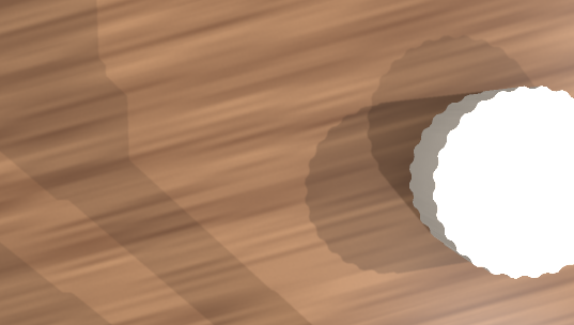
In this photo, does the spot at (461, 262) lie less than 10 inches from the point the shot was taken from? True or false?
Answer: true
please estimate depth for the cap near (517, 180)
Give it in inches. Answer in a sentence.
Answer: It's about 4.4 inches away.
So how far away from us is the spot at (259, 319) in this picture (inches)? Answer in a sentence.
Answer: Its depth is about 5.1 inches.
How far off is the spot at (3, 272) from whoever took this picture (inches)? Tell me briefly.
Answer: 4.9 inches.
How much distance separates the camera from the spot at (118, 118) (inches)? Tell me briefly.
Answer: 4.8 inches, roughly.
